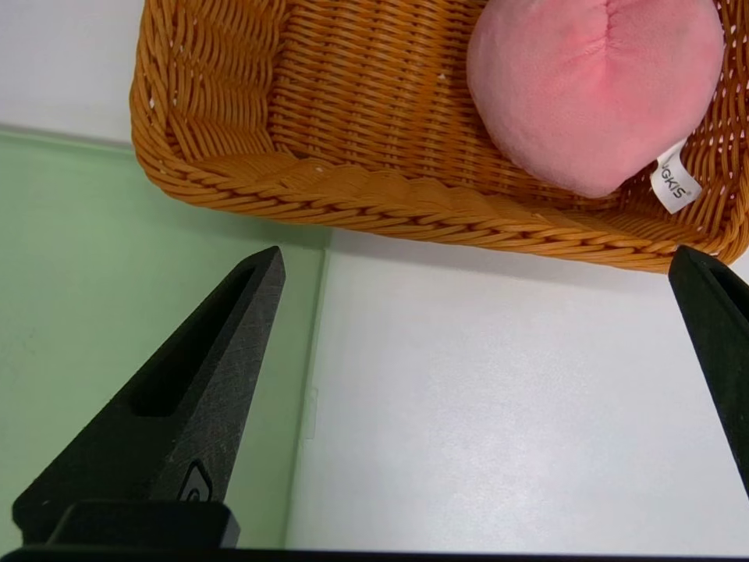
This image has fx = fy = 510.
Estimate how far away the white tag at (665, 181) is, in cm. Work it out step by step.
Actual span: about 1.9 cm
Edges: (651, 186), (688, 173)
Span in the image = sqrt((688 - 651)^2 + (186 - 173)^2) = 39 px
Depth = focal length * actual span / span in the image = 510 * 1.9 / 39 = 24.8 cm
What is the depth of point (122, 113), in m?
0.30
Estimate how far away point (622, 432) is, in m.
0.33
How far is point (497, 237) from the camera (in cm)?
23.0
